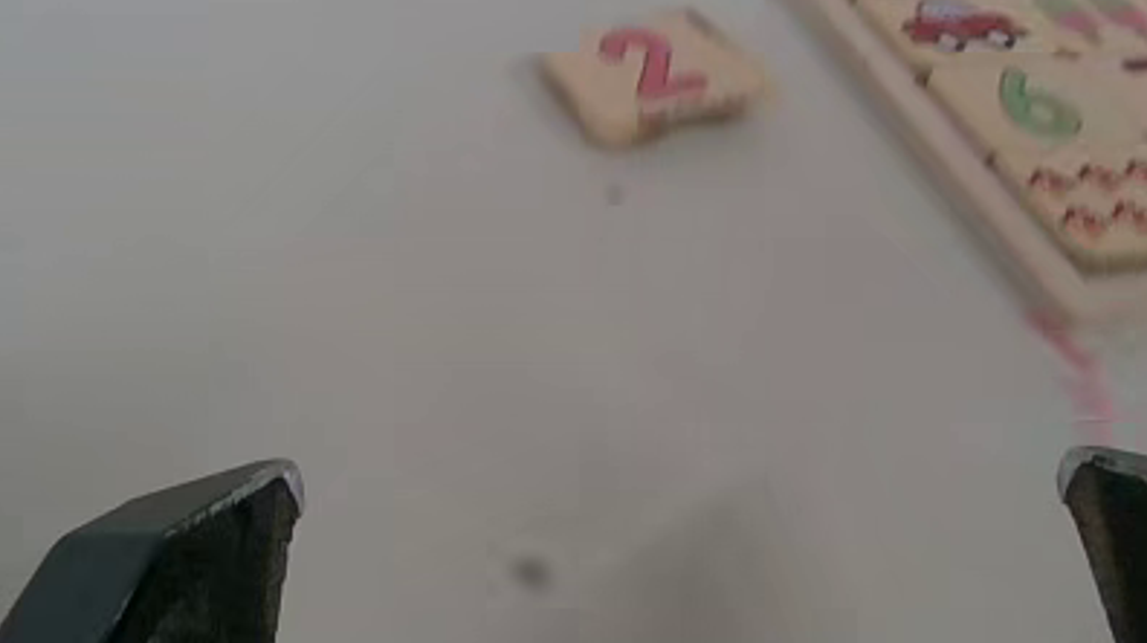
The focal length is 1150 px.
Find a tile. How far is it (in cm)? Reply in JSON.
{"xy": [667, 70], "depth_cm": 20.4}
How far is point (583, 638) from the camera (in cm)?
13.1
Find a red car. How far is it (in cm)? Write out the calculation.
Location: (942, 21)
Endpoints: (917, 15), (1011, 44)
Span in the image = √((1011 − 917)² + (44 − 15)²) = 98 px
Real span ≈ 2.0 cm
Distance = focal length × real span ÷ span in the image = 1150 × 2.0 ÷ 98 = 23.5 cm
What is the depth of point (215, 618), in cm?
8.1
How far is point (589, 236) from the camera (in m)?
0.177
